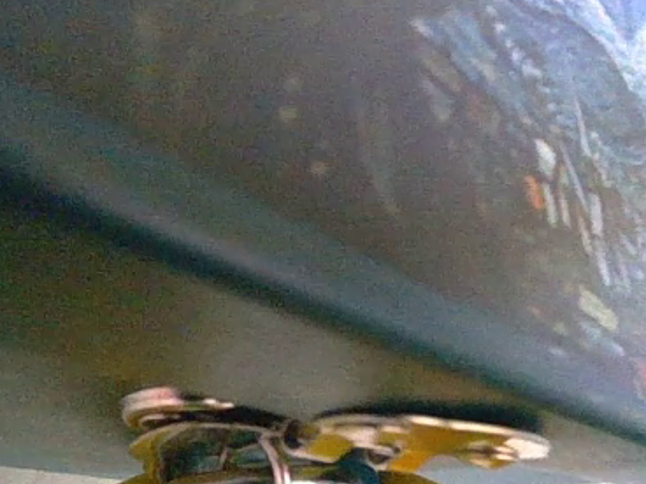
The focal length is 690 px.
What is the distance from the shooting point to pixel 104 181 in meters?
0.038

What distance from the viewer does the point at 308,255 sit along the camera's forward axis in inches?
1.87

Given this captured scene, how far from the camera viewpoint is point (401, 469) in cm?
8.2

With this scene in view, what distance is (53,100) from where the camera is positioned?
0.036 metres

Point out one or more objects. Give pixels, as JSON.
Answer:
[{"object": "box", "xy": [248, 95]}]

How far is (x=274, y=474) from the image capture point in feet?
0.233

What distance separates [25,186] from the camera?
0.035 metres
